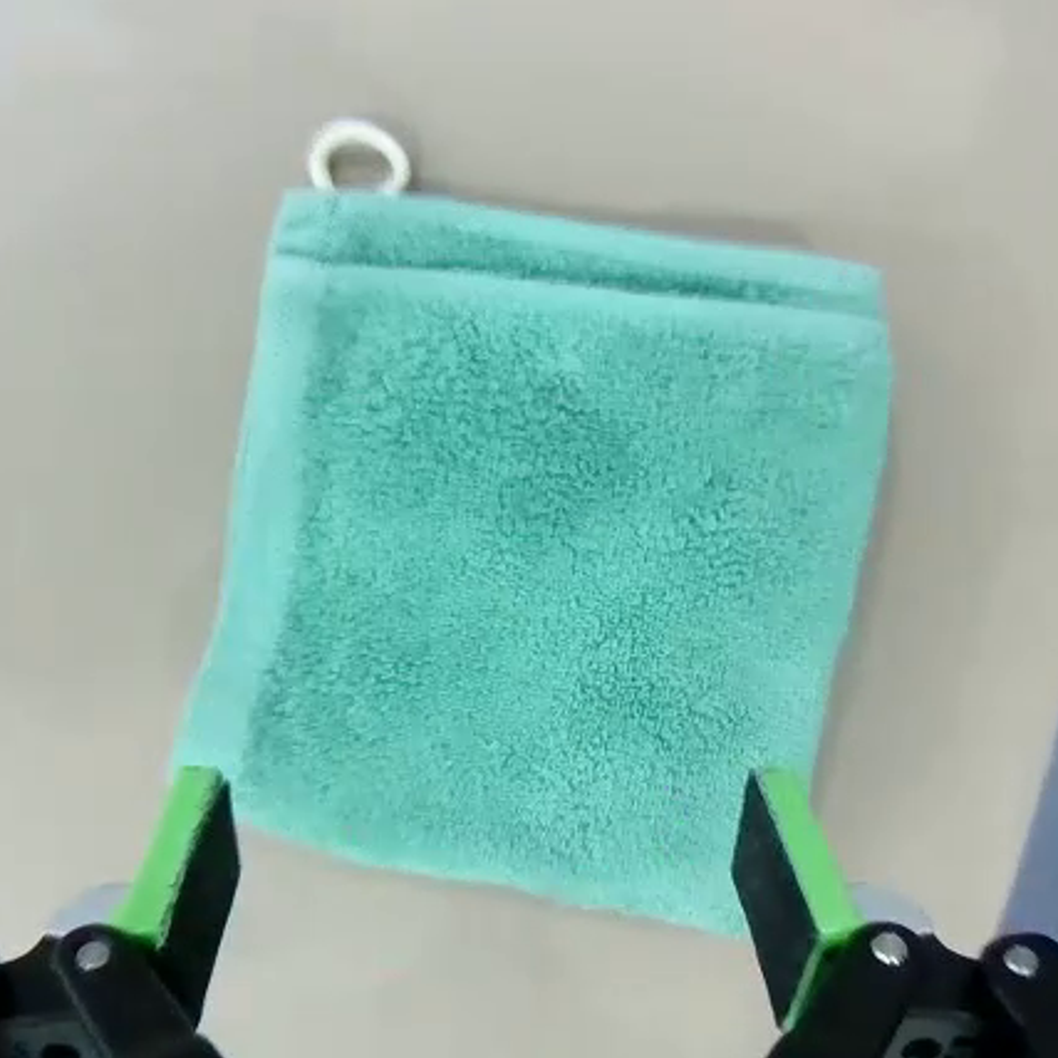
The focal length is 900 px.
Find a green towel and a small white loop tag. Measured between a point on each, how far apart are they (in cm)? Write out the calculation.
Green towel: at (558, 464), depth ≈ 22.3 cm
Small white loop tag: at (345, 135), depth ≈ 24.3 cm
Gap in the image plane ≈ 11.5 cm
Depth gap = 24.3 - 22.3 = 2.0 cm
Straight-line distance = √(gap in the image plane² + depth gap²) = √(11.5² + 2.0²) = 11.7 cm
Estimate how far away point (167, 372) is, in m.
0.266
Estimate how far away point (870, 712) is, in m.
0.238
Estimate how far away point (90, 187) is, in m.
0.264
